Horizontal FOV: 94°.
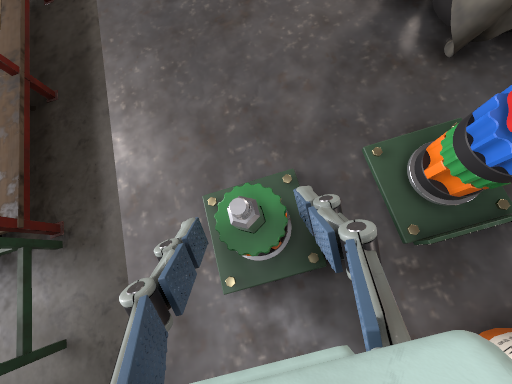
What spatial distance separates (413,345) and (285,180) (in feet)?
0.75

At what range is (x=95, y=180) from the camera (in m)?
1.37

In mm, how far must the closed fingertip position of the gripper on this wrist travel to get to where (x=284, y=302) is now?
119

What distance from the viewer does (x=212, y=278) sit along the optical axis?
0.844 feet

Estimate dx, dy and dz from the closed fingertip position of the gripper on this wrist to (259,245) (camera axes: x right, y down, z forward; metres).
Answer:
(0.007, 0.015, 0.011)

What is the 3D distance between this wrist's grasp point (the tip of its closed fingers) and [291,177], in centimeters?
11.5

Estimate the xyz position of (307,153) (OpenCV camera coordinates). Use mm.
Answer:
(60, -45, 280)

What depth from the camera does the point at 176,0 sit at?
0.37 m

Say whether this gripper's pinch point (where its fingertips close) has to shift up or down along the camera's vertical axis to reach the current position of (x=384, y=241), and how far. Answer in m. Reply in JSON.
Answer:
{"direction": "down", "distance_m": 0.026}

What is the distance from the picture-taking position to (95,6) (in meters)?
1.74

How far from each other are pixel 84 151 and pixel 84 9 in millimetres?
1164

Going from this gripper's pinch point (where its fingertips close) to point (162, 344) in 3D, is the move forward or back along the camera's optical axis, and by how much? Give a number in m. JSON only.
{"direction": "back", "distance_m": 0.069}

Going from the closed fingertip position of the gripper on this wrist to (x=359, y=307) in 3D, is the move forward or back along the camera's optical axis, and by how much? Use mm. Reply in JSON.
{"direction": "back", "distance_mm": 96}

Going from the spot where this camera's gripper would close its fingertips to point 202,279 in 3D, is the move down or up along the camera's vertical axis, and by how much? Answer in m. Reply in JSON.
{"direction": "down", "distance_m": 0.070}

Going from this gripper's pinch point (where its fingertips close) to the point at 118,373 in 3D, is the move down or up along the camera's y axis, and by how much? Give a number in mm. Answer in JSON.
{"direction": "down", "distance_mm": 29}

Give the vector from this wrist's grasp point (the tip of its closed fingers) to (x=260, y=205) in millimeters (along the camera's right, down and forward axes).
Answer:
(8, -14, 19)

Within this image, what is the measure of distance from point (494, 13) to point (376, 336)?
0.31 meters

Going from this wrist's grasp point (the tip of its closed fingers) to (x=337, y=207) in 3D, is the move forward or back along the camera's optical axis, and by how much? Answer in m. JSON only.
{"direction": "back", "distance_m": 0.029}

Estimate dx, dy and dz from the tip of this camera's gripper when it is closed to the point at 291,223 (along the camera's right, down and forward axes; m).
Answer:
(0.042, 0.009, 0.085)

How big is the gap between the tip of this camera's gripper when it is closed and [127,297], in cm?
8.5
